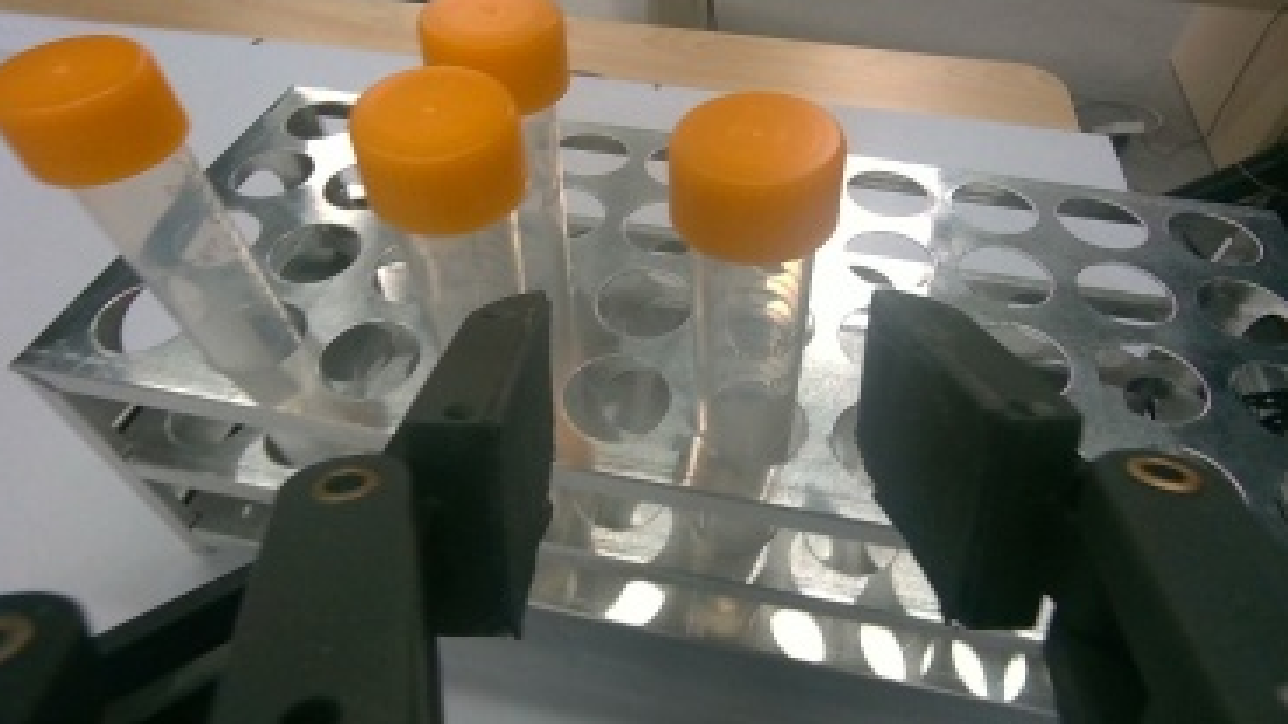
Operator: Trimming a strip off just one side edge, which side, left or right, would you crop to cut out the orange screw cap at (435,124) but keep the orange-capped tube at (754,141)?
Robot: left
Operator: After rotating the image 180 degrees, is the orange-capped tube at (754,141) on the left or right of the orange screw cap at (435,124)?
Robot: left
Operator: Where, left or right, would the perforated metal rack at (1146,295) be in a left-right mirrored copy of the picture?
Robot: left
